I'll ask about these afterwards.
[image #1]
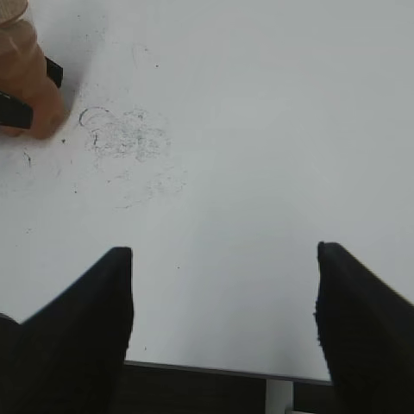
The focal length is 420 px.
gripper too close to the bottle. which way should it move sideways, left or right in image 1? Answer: right
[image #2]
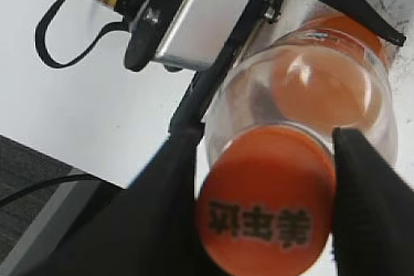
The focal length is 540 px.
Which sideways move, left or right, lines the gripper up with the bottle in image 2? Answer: right
